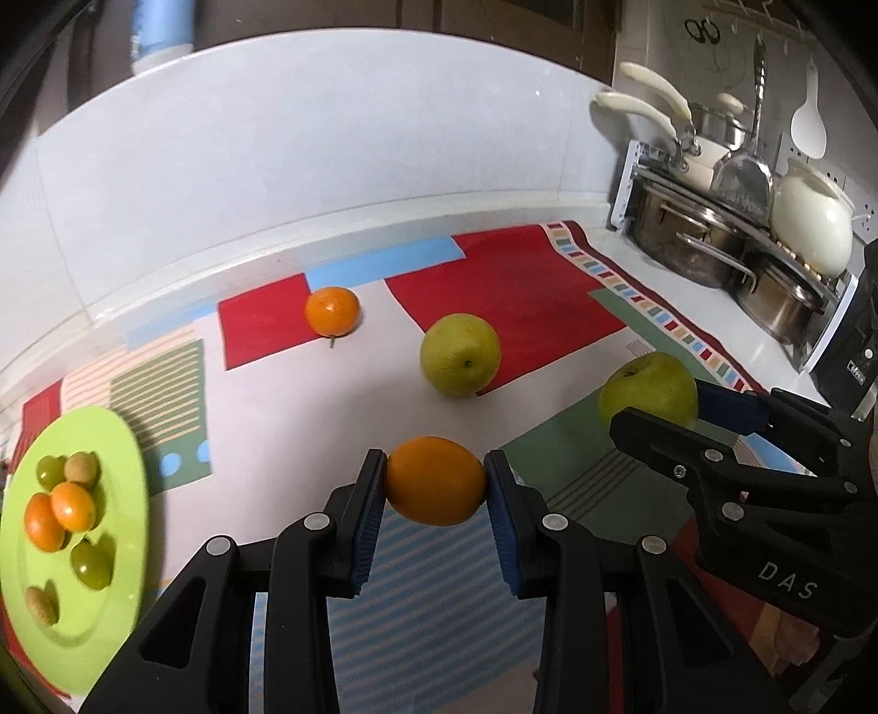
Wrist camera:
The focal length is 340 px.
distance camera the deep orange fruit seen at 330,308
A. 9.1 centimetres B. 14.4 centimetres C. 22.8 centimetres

C.

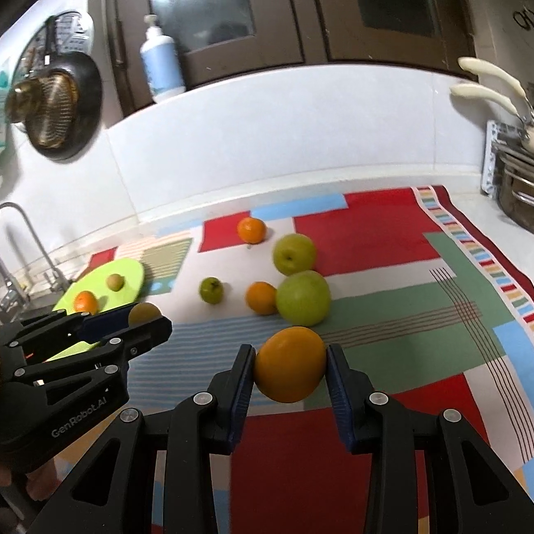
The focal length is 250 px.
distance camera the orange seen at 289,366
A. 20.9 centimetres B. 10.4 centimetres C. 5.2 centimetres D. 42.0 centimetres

B.

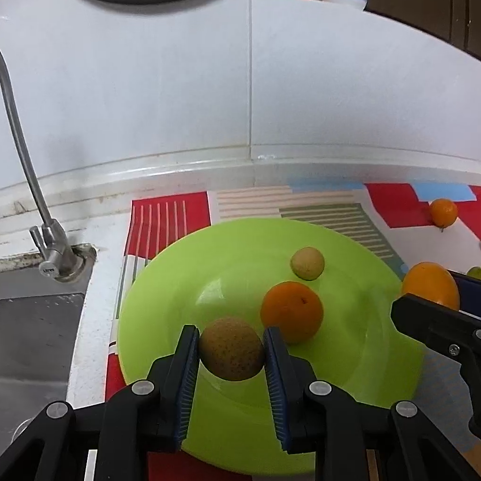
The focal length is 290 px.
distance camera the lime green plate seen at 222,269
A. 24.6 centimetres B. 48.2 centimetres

A.

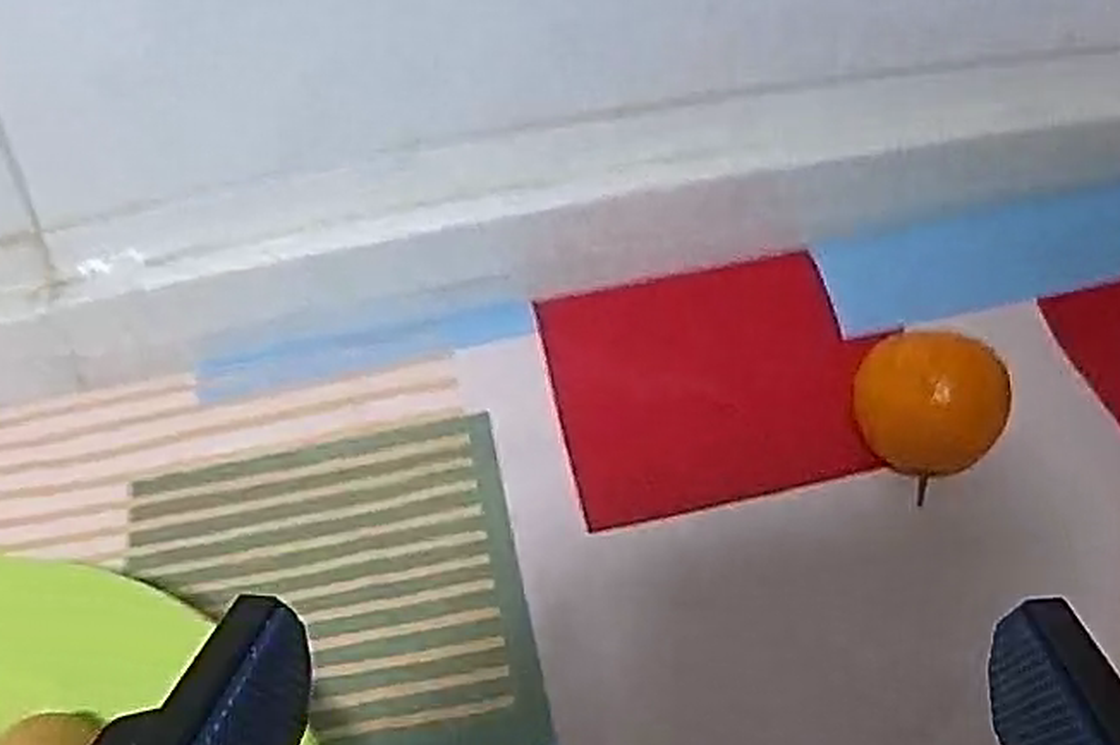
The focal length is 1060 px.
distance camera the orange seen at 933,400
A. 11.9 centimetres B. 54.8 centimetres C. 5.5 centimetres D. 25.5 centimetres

D.

